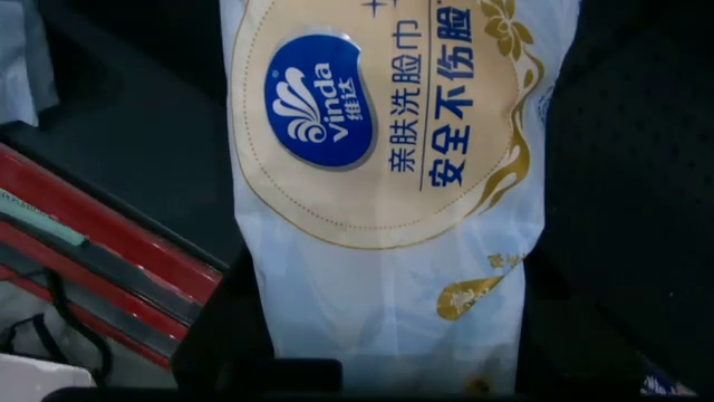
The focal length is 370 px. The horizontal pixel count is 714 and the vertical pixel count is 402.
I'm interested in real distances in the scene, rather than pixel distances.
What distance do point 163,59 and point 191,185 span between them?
134 mm

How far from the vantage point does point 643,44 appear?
1.096 ft

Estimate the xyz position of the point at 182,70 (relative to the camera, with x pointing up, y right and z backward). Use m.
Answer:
(0.129, -0.171, -0.356)

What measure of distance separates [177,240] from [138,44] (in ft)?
0.65

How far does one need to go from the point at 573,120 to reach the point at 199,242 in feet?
1.22

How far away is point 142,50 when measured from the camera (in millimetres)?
347

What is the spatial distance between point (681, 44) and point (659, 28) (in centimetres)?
2.5

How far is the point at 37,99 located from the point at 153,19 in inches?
5.09

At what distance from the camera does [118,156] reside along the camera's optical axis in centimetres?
30.5

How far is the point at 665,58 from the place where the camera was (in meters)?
0.34

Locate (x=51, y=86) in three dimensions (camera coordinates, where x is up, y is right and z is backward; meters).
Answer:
(0.097, -0.255, -0.302)

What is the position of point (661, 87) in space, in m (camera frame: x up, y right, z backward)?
(0.109, 0.290, -0.346)

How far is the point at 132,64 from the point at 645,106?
1.621ft

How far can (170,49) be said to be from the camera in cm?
35.4

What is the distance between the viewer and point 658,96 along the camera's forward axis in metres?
0.35

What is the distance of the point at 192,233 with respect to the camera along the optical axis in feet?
1.01

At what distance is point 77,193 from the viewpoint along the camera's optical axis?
29.1 cm

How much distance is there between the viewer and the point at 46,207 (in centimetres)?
29.5
